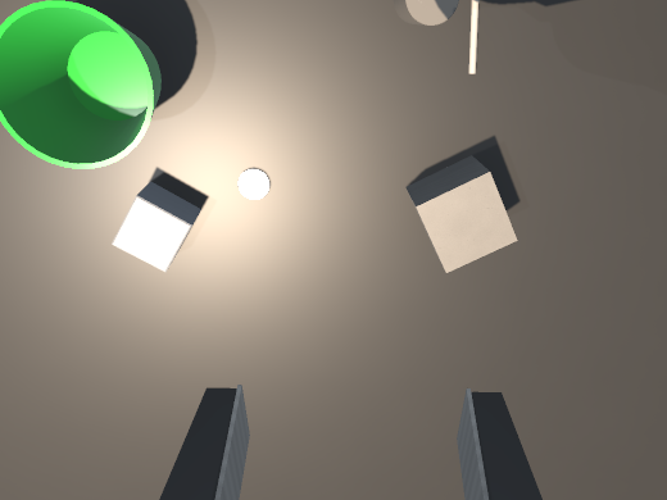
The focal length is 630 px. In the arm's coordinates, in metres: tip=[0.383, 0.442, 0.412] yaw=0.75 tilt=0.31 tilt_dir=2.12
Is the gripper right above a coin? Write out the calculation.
Coin: pixel (254, 183)
Going straight down, the gripper lands at: (326, 126)
Gap right in the image ~ -0.050 m
Gap up in the image ~ -0.039 m
Image right, in the arm's axes = (cos(yaw), sin(yaw)) = (cos(0.75), sin(0.75)) = (0.732, 0.682)
Image up, in the arm's axes = (-sin(yaw), cos(yaw)) = (-0.682, 0.732)
Move = gap right * image right + gap up * image up = -0.050 * (0.732, 0.682) + (-0.039) * (-0.682, 0.732) = (-0.010, -0.063) m
Goal = tip + move = (0.383, 0.442) + (-0.010, -0.063) = (0.373, 0.379) m
Length of the move = sqrt((-0.010)**2 + (-0.063)**2) = 0.064 m
Lined up (within 0.02 m)? 0.064 >= 0.02, so no
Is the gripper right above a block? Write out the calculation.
Block: pixel (462, 213)
Going straight down, the gripper lands at: (326, 126)
Gap right in the image ~ 0.086 m
Gap up in the image ~ -0.046 m
Image right, in the arm's axes = (cos(yaw), sin(yaw)) = (cos(0.75), sin(0.75)) = (0.732, 0.682)
Image up, in the arm's axes = (-sin(yaw), cos(yaw)) = (-0.682, 0.732)
Move = gap right * image right + gap up * image up = 0.086 * (0.732, 0.682) + (-0.046) * (-0.682, 0.732) = (0.094, 0.025) m
Goal = tip + move = (0.383, 0.442) + (0.094, 0.025) = (0.477, 0.467) m
Length of the move = sqrt(0.094**2 + 0.025**2) = 0.097 m
Lined up (within 0.02 m)? 0.097 >= 0.02, so no
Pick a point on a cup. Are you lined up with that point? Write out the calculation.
Cup: pixel (75, 85)
Going straight down, the gripper lands at: (326, 126)
Gap right in the image ~ -0.160 m
Gap up in the image ~ 0.025 m
Image right, in the arm's axes = (cos(yaw), sin(yaw)) = (cos(0.75), sin(0.75)) = (0.732, 0.682)
Image up, in the arm's axes = (-sin(yaw), cos(yaw)) = (-0.682, 0.732)
Move = gap right * image right + gap up * image up = -0.160 * (0.732, 0.682) + 0.025 * (-0.682, 0.732) = (-0.134, -0.091) m
Goal = tip + move = (0.383, 0.442) + (-0.134, -0.091) = (0.249, 0.351) m
Length of the move = sqrt((-0.134)**2 + (-0.091)**2) = 0.162 m
Lined up (within 0.02 m)? 0.162 >= 0.02, so no
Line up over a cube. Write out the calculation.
Cube: pixel (155, 226)
Going straight down, the gripper lands at: (326, 126)
Gap right in the image ~ -0.110 m
Gap up in the image ~ -0.058 m
Image right, in the arm's axes = (cos(yaw), sin(yaw)) = (cos(0.75), sin(0.75)) = (0.732, 0.682)
Image up, in the arm's axes = (-sin(yaw), cos(yaw)) = (-0.682, 0.732)
Move = gap right * image right + gap up * image up = -0.110 * (0.732, 0.682) + (-0.058) * (-0.682, 0.732) = (-0.041, -0.117) m
Goal = tip + move = (0.383, 0.442) + (-0.041, -0.117) = (0.342, 0.325) m
Length of the move = sqrt((-0.041)**2 + (-0.117)**2) = 0.124 m
Lined up before the move (within 0.02 m)? 0.124 >= 0.02, so no
